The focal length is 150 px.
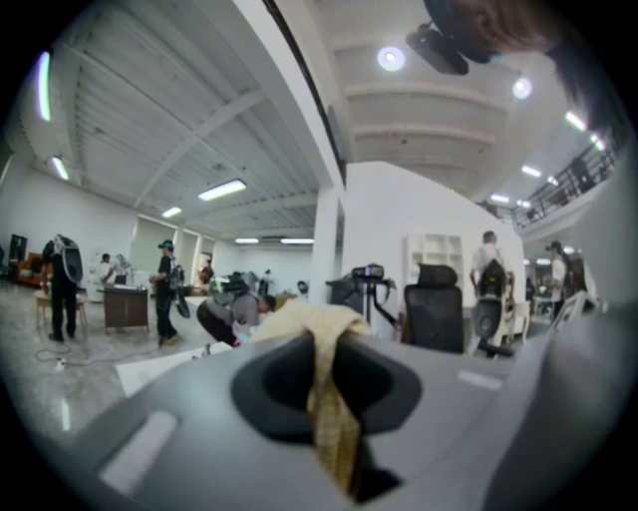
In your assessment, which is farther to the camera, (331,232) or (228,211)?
(228,211)

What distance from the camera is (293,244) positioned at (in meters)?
5.940

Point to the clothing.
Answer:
(334,419)

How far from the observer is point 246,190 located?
2.686 m

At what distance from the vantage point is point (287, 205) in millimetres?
2902

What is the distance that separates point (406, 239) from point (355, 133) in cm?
399.5

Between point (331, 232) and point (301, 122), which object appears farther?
point (331, 232)

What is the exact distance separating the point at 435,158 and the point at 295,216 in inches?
217.13

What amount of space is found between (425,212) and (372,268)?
2.181 metres

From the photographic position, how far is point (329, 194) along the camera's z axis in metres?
2.131

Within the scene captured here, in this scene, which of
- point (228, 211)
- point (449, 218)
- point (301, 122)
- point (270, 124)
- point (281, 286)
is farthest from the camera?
point (281, 286)

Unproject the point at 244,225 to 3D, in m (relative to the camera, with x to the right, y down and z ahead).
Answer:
(-2.531, -1.055, 4.678)

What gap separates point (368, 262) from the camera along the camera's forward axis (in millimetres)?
2634

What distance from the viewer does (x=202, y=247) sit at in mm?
5145

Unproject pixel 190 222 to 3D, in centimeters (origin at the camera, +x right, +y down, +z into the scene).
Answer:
(-426.3, -113.6, 399.4)

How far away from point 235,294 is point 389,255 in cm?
243.9

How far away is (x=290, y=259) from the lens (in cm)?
584.2

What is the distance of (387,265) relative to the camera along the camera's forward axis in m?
2.525
